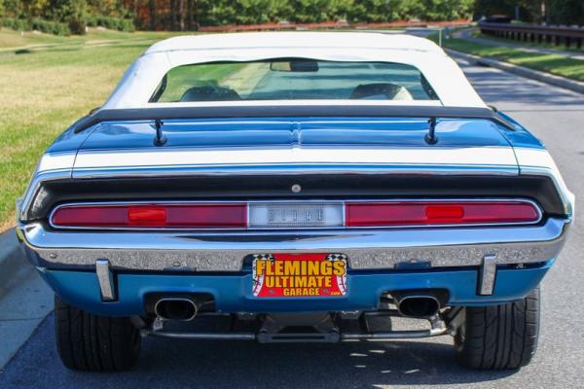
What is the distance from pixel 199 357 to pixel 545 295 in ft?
7.14

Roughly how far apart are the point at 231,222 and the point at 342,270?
44cm

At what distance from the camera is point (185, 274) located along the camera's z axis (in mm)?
3830

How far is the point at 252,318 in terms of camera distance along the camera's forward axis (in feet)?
14.1

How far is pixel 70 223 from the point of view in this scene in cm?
389

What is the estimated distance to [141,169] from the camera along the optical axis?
12.5ft

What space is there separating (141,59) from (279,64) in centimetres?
72

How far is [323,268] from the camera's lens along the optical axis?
150 inches

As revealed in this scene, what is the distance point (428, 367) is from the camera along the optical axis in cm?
460

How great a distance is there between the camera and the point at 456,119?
4.25m

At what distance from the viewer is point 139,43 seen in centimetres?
5909

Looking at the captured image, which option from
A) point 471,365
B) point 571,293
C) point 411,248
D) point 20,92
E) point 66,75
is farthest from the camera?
point 66,75

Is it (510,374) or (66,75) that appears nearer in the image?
(510,374)

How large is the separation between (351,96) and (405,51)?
36 centimetres

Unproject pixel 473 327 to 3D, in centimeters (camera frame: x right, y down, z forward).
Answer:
(75, 55, 432)

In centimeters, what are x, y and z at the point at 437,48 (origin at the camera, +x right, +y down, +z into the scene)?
(77, -78, 558)

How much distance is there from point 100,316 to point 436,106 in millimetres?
1664

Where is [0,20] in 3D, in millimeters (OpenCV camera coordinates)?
(-20436, -12179, 73625)

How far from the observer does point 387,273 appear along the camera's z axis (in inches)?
150

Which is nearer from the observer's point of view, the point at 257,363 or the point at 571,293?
the point at 257,363

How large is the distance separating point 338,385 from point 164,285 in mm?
981

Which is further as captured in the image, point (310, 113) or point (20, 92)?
point (20, 92)

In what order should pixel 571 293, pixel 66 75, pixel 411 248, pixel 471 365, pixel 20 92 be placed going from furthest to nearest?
pixel 66 75 → pixel 20 92 → pixel 571 293 → pixel 471 365 → pixel 411 248
